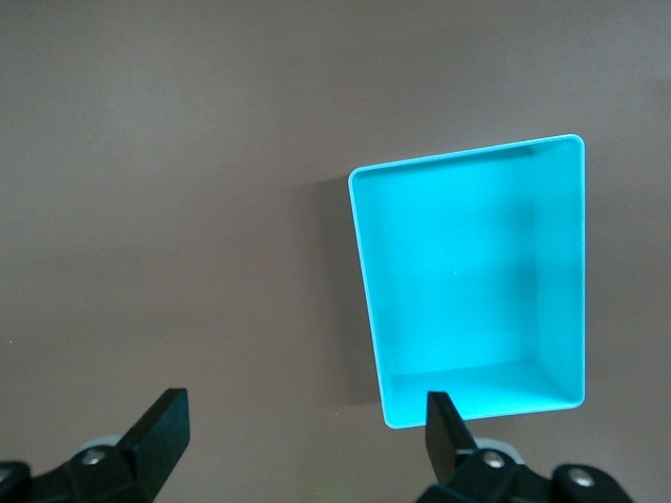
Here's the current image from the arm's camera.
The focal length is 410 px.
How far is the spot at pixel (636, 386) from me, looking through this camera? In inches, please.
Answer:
22.8 inches
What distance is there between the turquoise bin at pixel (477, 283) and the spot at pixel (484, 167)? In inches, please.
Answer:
6.1 inches
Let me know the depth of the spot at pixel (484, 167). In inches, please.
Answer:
20.2 inches
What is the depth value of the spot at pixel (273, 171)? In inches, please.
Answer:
20.6 inches
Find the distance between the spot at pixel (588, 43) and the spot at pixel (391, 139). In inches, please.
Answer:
10.0 inches
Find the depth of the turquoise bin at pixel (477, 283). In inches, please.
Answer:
21.6 inches
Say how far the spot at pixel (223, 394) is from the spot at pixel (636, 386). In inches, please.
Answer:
23.7 inches
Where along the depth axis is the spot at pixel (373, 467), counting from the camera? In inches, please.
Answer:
24.8 inches
